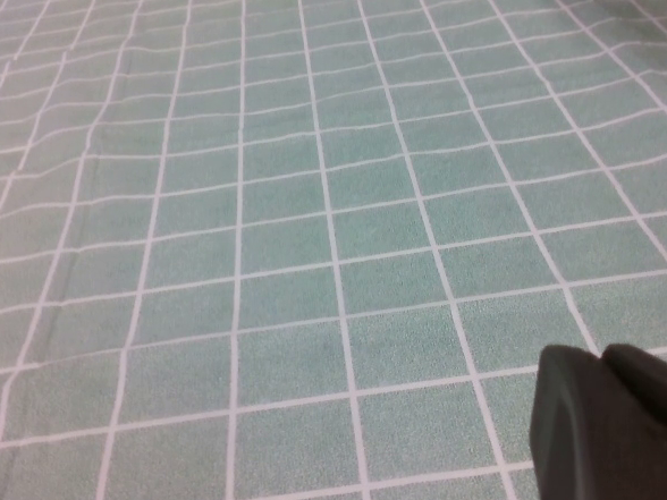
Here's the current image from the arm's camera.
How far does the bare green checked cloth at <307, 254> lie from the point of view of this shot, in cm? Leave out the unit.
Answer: 33.2
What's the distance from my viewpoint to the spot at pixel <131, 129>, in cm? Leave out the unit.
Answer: 44.1
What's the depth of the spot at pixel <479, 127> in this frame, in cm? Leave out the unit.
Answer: 39.1
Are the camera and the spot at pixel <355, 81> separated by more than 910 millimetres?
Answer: No.
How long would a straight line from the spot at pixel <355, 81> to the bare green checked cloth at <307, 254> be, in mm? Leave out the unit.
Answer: 166
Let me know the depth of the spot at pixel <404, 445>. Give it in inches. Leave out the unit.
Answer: 9.8
